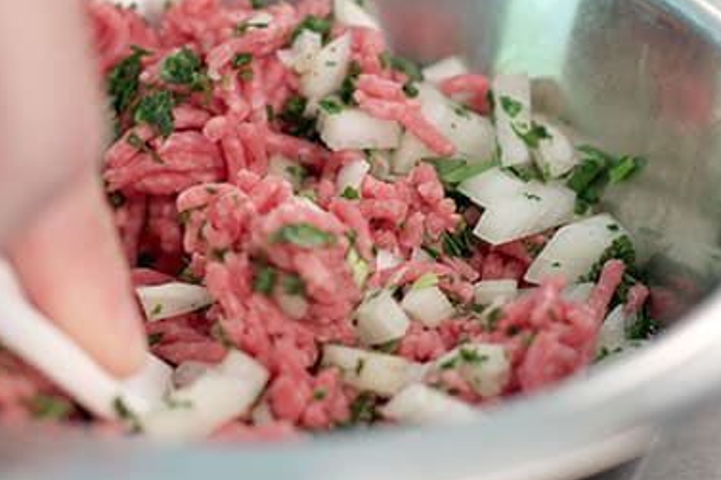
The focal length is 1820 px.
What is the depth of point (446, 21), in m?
0.45
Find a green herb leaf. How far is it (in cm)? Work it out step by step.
Pixel: (303, 236)
Edges: (270, 236), (335, 238)
Apparent size = √((335 - 270)² + (238 - 236)²) = 65 px
True size ≈ 1.3 cm
Depth = focal length · true size / apparent size = 1820 · 1.3 / 65 = 36.4 cm
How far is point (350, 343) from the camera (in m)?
0.37
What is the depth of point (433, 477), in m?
0.27
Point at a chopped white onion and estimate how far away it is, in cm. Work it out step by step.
Pixel: (209, 400)
Edges: (148, 435), (264, 368)
Apparent size = √((264 - 148)² + (435 - 368)²) = 134 px
True size ≈ 2.5 cm
Depth = focal length · true size / apparent size = 1820 · 2.5 / 134 = 34.0 cm
